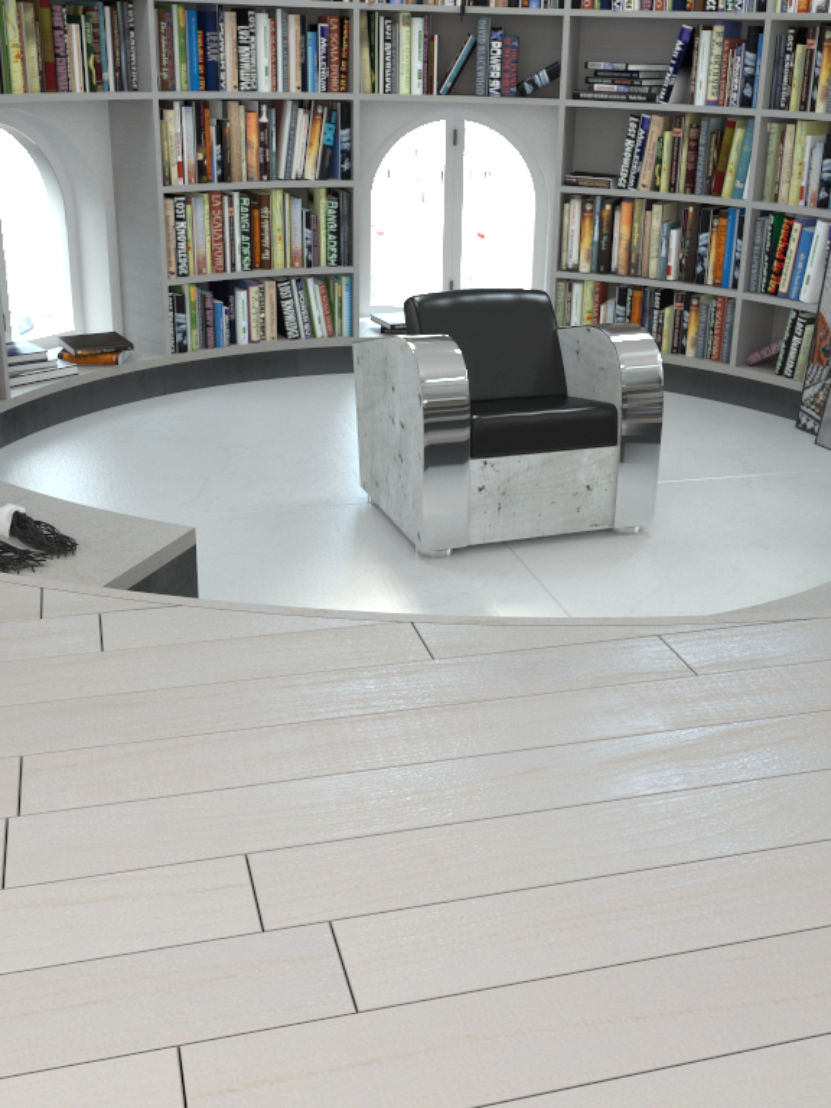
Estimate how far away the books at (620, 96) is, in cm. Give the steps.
Endpoints: (573, 97), (656, 95)
True size ≈ 38.0 cm
Size in pixels = √((656 - 573)² + (97 - 95)²) = 83 px
Focal length ≈ 1280 px
Distance from the camera = focal length · true size / size in pixels = 1280 · 38.0 / 83 = 586.0 cm
